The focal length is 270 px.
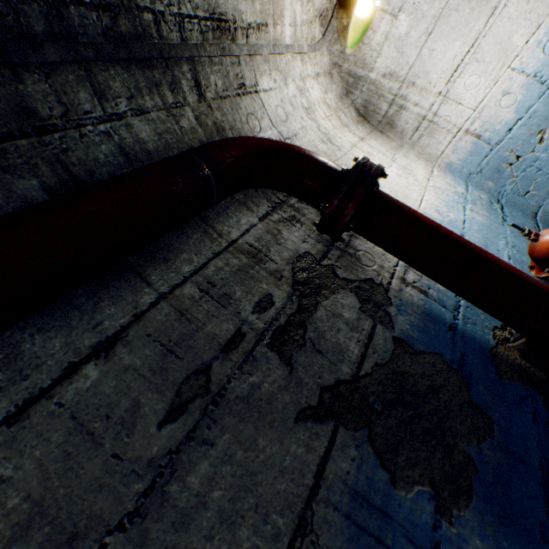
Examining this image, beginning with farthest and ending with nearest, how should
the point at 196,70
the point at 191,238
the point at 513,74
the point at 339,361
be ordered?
the point at 513,74
the point at 196,70
the point at 191,238
the point at 339,361

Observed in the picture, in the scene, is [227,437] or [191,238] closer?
[227,437]

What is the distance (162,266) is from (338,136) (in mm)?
1900

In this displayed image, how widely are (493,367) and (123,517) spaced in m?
1.37

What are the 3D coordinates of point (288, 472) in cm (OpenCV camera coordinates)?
(4, 51, 71)

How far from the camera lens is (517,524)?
0.79m

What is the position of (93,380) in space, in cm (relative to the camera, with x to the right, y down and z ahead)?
(-46, 27, 70)

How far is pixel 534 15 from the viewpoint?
1.97 metres

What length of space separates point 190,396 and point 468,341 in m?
1.17

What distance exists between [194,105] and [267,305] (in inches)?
40.7

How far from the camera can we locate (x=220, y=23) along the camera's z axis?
138cm

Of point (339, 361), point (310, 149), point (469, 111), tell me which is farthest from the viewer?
point (469, 111)

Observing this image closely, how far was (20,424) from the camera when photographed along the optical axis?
607 mm

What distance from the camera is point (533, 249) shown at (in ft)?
5.43

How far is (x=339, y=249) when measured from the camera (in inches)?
53.5

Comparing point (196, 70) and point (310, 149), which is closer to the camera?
point (196, 70)

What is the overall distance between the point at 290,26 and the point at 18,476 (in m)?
2.58

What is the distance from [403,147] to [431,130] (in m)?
0.30

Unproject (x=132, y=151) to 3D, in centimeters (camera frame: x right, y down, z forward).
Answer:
(-55, -47, 106)

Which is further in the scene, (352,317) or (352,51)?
(352,51)

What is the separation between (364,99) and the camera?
2689mm

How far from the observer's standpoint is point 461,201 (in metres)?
2.23

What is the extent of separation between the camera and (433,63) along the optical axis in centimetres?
237
